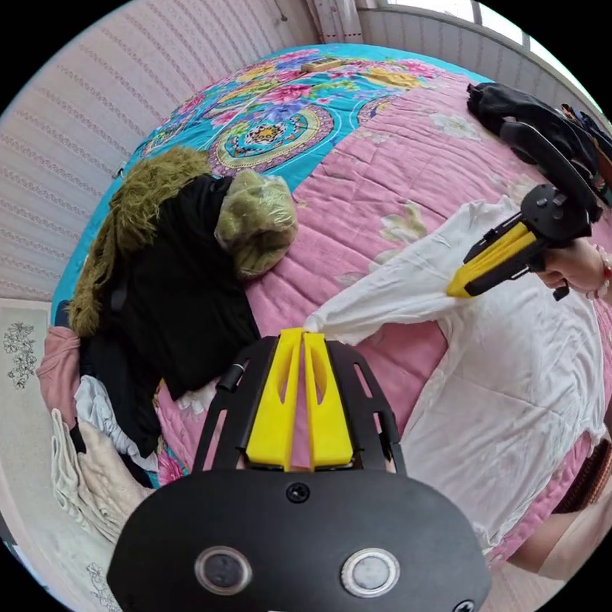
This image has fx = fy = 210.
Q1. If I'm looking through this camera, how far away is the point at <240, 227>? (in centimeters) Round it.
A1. 24

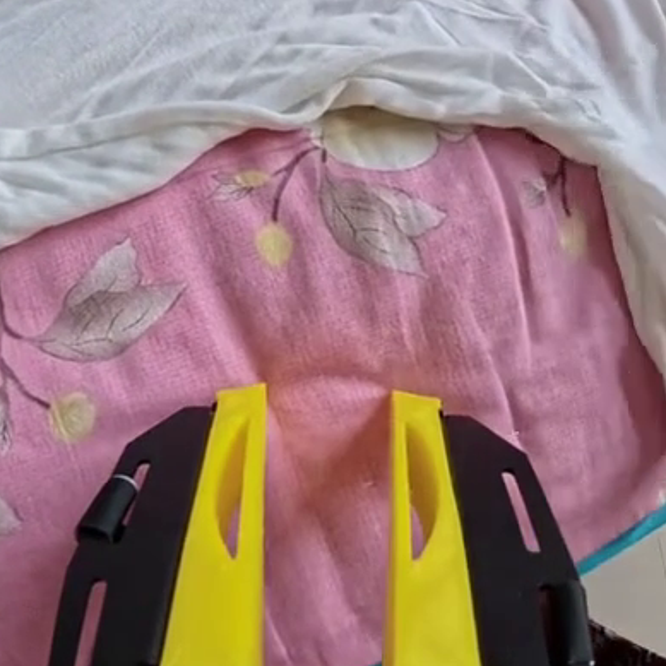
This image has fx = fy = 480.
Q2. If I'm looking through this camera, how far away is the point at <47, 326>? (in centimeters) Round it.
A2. 17

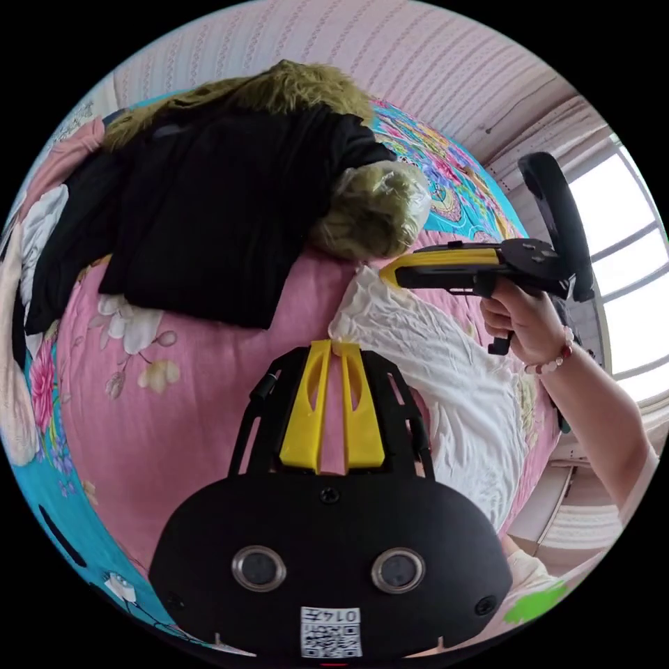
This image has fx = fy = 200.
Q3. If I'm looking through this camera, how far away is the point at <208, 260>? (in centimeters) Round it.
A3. 14

